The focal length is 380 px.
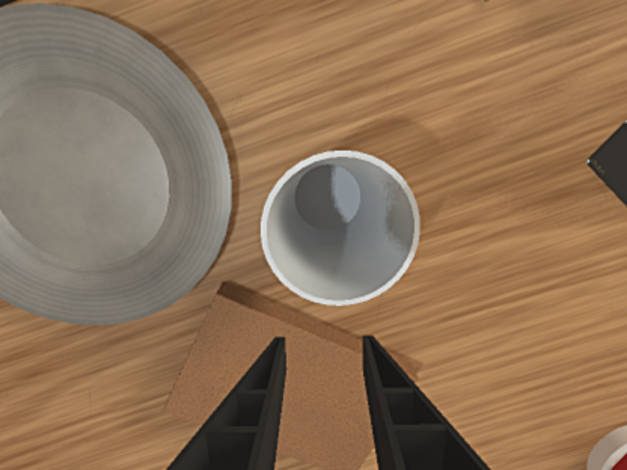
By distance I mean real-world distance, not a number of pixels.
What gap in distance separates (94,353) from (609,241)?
0.46 meters

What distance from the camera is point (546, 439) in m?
0.38

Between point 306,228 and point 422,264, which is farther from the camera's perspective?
point 422,264

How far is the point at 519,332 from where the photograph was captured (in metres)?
0.34

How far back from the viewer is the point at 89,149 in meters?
0.29

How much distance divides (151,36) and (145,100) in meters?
0.04

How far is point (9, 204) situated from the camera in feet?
0.98

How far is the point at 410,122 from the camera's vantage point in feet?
0.96

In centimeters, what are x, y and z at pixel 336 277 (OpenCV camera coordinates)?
(1.4, 2.7, 23.3)

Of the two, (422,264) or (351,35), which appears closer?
(351,35)

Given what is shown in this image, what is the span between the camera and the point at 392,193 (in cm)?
21.8

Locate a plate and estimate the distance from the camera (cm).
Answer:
(73,166), 29.2 cm

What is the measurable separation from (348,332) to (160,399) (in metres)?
0.19

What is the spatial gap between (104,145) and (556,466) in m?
0.52

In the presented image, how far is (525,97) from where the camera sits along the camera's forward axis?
0.29 metres

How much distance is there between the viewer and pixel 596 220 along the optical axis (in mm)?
318

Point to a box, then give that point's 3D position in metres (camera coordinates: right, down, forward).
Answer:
(312, 380), at (-0.001, 0.124, 0.319)

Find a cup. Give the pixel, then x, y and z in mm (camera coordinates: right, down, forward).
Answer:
(339, 228), at (21, -5, 308)

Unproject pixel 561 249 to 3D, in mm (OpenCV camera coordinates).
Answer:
(213, 13, 324)
